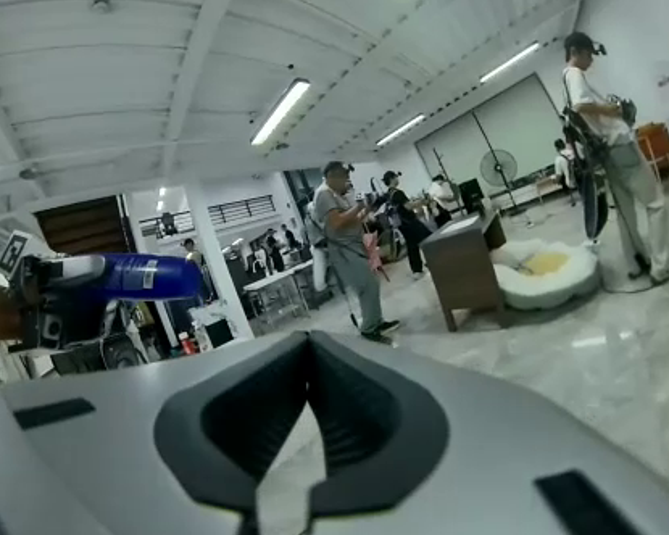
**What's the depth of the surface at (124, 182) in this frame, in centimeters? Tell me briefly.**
In this image, the depth of the surface at (124, 182) is roughly 242.5 cm.

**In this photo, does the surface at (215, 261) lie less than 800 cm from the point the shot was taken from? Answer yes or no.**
yes

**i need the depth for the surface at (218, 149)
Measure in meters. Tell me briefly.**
Along the camera's viewing axis, the surface at (218, 149) is 3.053 m out.

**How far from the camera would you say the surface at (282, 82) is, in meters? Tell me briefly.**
The surface at (282, 82) appears at a camera distance of 2.178 m.

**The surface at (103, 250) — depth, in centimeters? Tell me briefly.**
The surface at (103, 250) is at a depth of 289.1 cm.

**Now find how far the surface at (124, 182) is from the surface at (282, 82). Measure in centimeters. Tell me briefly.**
The distance of the surface at (282, 82) from the surface at (124, 182) is about 248.8 cm.

